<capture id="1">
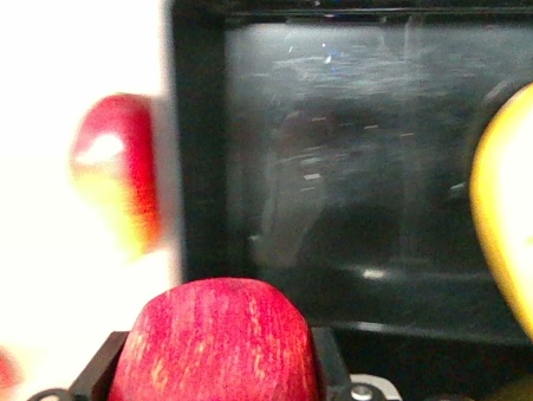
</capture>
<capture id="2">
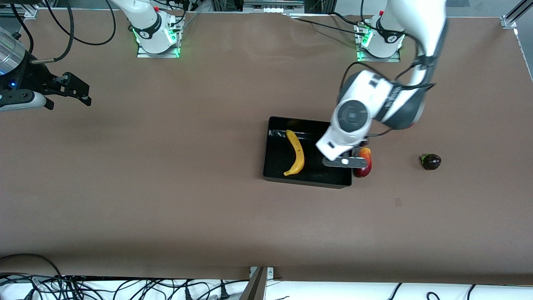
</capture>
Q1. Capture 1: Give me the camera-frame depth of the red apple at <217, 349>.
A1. 129 mm

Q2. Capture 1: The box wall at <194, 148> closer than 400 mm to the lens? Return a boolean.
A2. true

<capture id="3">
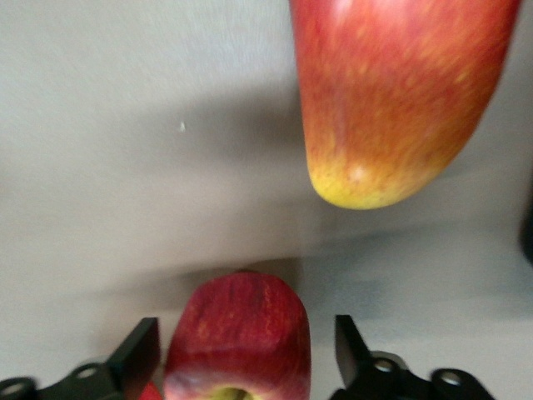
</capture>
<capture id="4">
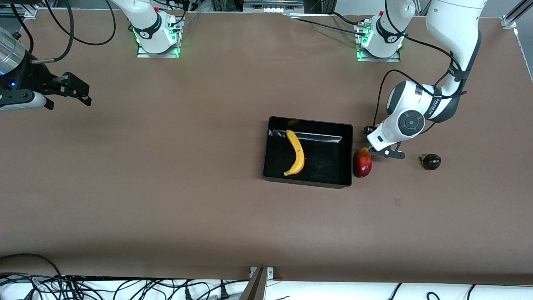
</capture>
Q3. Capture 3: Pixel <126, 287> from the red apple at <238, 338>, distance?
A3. 95 mm

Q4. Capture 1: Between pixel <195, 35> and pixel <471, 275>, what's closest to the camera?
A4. pixel <195, 35>

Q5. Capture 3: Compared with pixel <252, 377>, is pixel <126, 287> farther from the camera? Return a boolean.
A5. true

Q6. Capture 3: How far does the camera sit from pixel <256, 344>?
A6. 124 mm

